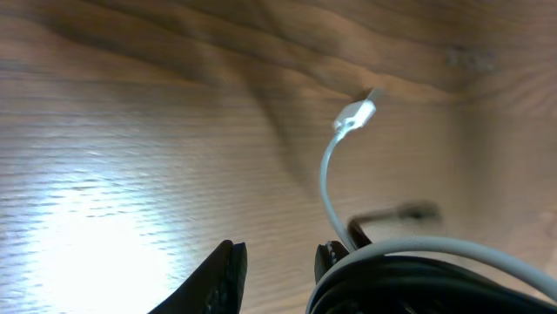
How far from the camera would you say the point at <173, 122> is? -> approximately 146 millimetres
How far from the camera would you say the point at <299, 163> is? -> approximately 195 millimetres
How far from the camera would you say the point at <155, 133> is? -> approximately 143 millimetres
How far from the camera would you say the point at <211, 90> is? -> approximately 151 millimetres
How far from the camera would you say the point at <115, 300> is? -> approximately 159 millimetres
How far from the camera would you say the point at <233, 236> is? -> approximately 186 millimetres
